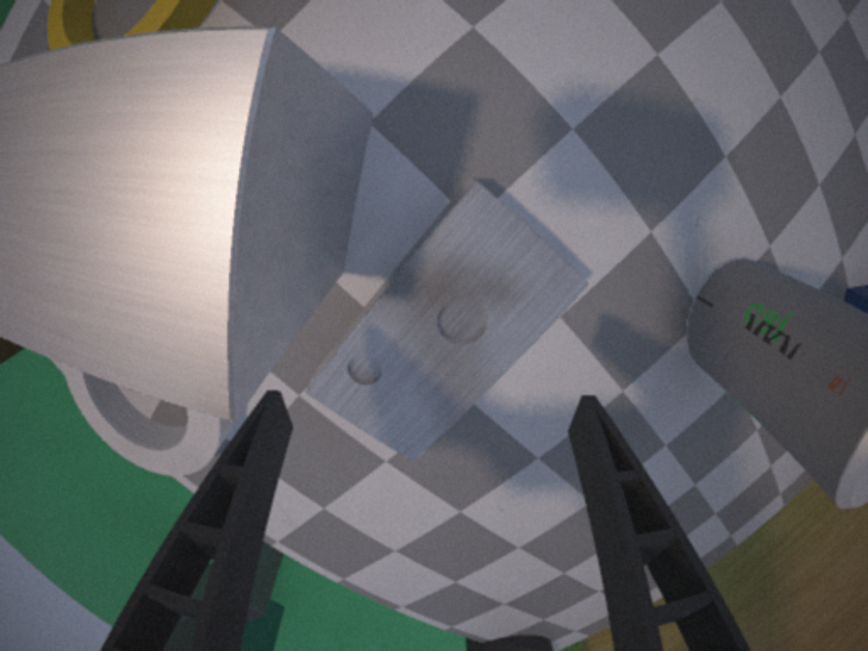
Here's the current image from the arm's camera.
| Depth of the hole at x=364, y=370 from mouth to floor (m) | 0.004 |
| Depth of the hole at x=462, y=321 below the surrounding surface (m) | 0.004 |
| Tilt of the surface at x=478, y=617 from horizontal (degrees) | 0 |
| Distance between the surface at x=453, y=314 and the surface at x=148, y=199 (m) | 0.120 |
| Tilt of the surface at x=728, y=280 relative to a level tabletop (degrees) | 90 |
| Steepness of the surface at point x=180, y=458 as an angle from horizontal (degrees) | 0 |
